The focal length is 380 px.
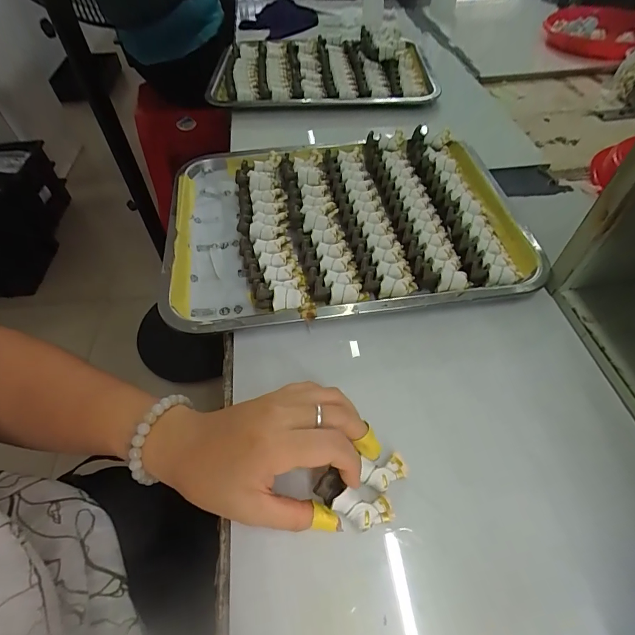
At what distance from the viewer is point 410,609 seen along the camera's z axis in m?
0.22

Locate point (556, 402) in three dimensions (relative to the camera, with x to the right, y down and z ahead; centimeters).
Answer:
(17.9, 6.4, 28.4)

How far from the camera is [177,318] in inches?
12.43

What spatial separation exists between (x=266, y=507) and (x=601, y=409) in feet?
0.81

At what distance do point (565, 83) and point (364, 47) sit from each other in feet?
1.11

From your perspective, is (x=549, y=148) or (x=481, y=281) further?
(x=549, y=148)

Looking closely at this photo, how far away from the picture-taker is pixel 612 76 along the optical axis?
2.079 feet

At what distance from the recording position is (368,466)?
24.2cm

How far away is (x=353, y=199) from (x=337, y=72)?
14.04 inches

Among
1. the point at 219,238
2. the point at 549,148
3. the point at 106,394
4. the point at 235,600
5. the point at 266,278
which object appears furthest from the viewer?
the point at 549,148

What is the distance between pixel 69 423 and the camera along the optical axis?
27.1 centimetres

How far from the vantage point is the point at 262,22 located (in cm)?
85.2

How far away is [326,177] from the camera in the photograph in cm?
42.8

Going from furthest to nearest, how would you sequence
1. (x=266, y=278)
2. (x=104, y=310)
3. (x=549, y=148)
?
(x=104, y=310), (x=549, y=148), (x=266, y=278)

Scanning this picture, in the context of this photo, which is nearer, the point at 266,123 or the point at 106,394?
the point at 106,394

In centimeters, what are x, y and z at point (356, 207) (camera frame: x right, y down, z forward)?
(4.1, -11.4, 39.3)

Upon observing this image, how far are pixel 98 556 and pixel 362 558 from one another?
0.19 m

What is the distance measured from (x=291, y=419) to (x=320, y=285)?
14.3 cm

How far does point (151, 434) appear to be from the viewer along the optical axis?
23.9 cm

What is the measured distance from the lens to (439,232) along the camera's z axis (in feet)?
1.24

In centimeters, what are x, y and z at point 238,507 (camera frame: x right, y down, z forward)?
(-4.5, 10.9, 21.7)

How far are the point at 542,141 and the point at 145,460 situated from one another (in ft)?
2.00

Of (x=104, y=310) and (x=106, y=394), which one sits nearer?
(x=106, y=394)
